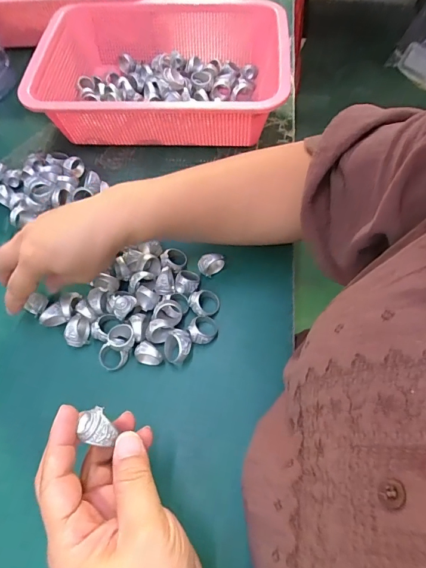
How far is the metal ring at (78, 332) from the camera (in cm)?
34.9
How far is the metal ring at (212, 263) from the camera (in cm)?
37.8
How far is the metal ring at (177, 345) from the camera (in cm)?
34.0
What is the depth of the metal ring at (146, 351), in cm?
33.8
